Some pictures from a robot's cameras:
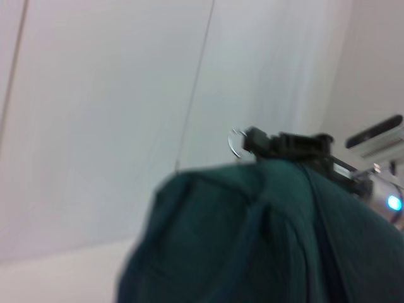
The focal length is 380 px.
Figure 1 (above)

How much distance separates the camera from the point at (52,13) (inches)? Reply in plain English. Seen from the camera, the point at (52,13) lies at a depth of 17.3 inches.
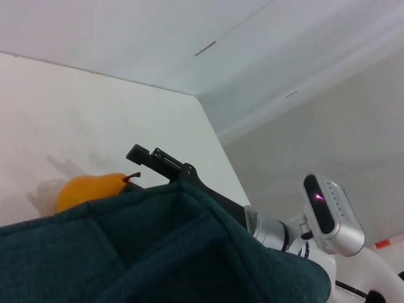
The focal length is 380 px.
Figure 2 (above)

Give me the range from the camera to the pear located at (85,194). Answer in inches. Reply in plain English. From the lens, the pear located at (85,194) is about 14.4 inches away.
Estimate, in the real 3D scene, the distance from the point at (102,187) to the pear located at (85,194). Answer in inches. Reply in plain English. Measured in 3D, the distance from the point at (102,187) to the pear located at (85,194) is 0.7 inches.
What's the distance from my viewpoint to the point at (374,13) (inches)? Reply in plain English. The camera sees the point at (374,13) at a depth of 34.7 inches.
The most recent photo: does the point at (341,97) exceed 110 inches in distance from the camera Nope.
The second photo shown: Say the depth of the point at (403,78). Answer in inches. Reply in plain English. Relative to the camera, the point at (403,78) sits at a depth of 56.0 inches.
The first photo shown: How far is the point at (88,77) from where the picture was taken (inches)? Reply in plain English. The point at (88,77) has a depth from the camera of 19.9 inches.
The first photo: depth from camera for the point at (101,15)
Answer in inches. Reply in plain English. The estimated depth of the point at (101,15) from the camera is 19.6 inches.
